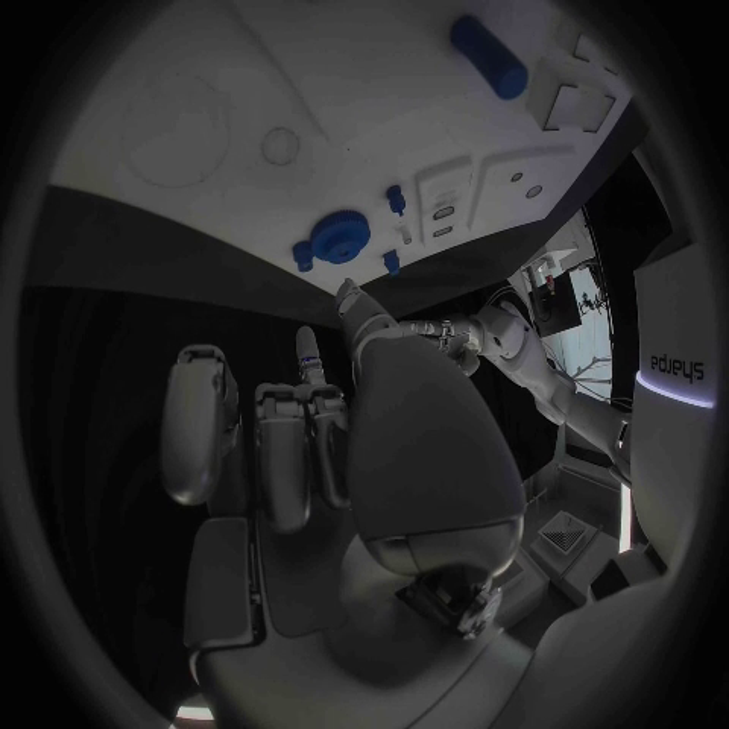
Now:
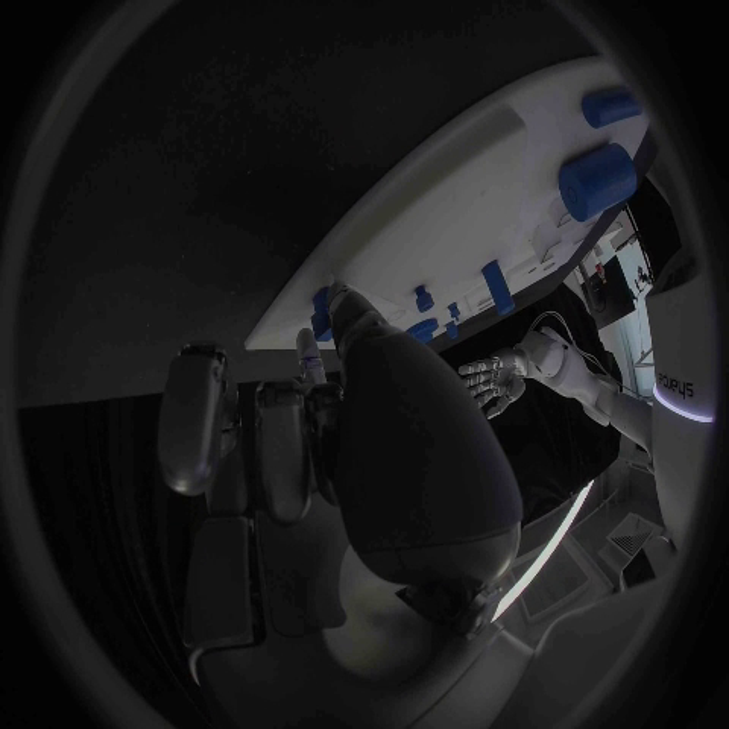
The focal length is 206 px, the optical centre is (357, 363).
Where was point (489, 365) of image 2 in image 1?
[438, 329]
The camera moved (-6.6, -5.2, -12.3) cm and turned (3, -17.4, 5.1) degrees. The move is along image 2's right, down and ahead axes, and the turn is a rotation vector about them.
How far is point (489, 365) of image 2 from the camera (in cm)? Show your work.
Match in image 1: (438, 329)
Lens distortion: too large to triangulate
Depth ~ 45.1 cm
